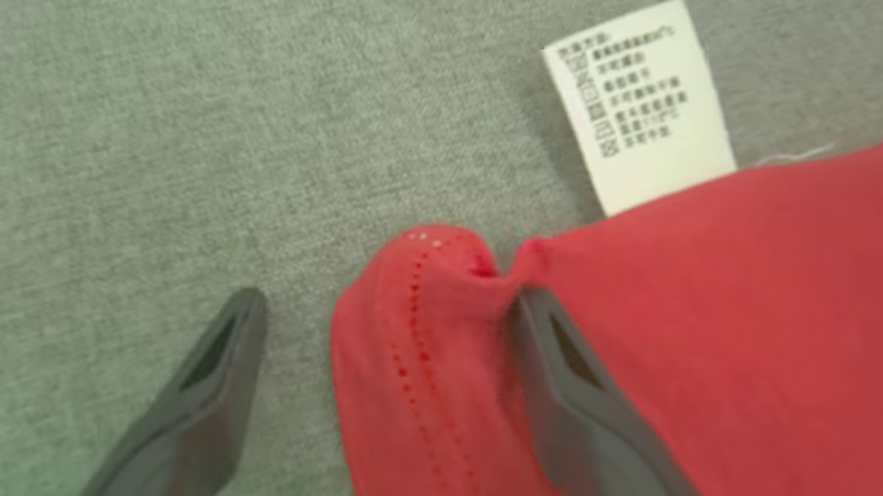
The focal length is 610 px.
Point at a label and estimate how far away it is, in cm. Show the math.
Position in the image: (642, 105)
Endpoints: (610, 20), (673, 190)
Span in the image = √((673 − 610)² + (190 − 20)²) = 181 px
Physical span ≈ 3.2 cm
Distance = focal length × physical span ÷ span in the image = 610 × 3.2 ÷ 181 = 10.8 cm
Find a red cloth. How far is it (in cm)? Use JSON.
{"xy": [837, 376], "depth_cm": 9.9}
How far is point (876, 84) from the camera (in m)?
0.133
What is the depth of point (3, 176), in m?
0.102
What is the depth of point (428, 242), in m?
0.102
